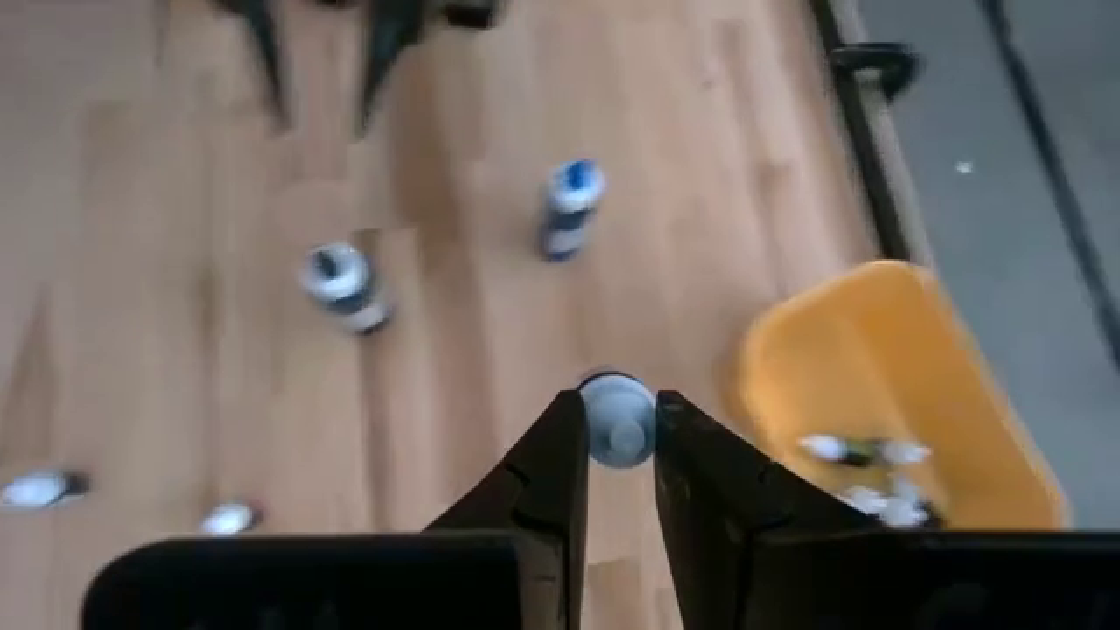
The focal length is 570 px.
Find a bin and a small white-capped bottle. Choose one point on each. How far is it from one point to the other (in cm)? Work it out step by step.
Bin: at (889, 359), depth ≈ 41.1 cm
Small white-capped bottle: at (611, 420), depth ≈ 10.5 cm
Gap across the image ≈ 22.7 cm
Depth gap = 41.1 - 10.5 = 30.6 cm
Distance = √(gap across the image² + depth gap²) = √(22.7² + 30.6²) = 38.1 cm
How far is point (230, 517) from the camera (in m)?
0.32
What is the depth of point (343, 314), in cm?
32.8
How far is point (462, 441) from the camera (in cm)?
37.9
